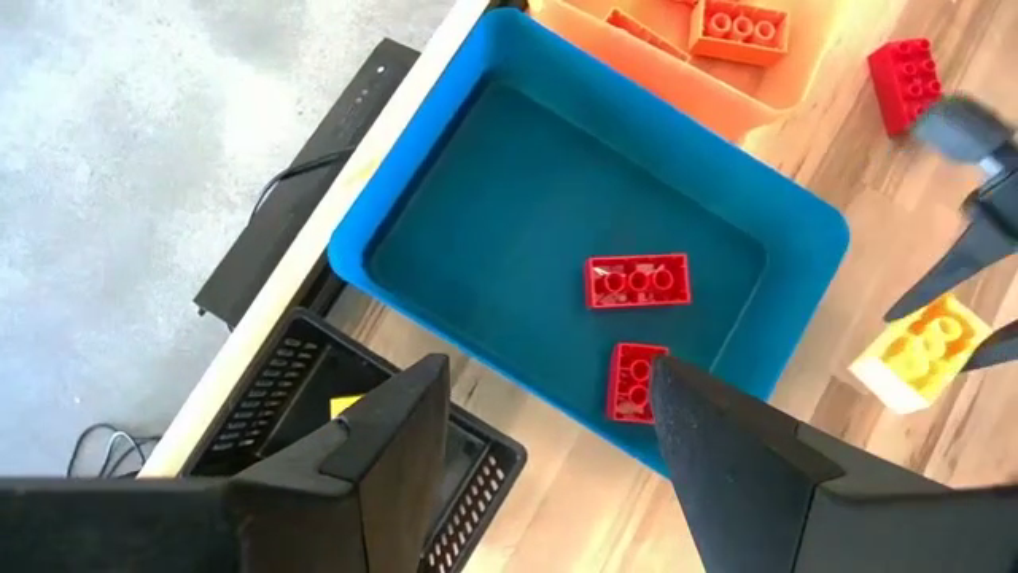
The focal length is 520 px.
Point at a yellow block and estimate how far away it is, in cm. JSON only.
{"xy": [916, 355], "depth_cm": 26.8}
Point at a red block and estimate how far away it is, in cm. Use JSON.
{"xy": [902, 66], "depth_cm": 36.6}
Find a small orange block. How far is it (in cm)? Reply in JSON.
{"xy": [737, 32], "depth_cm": 36.3}
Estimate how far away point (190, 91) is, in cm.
124.6
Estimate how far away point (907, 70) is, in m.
0.369
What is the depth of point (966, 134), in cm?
22.9
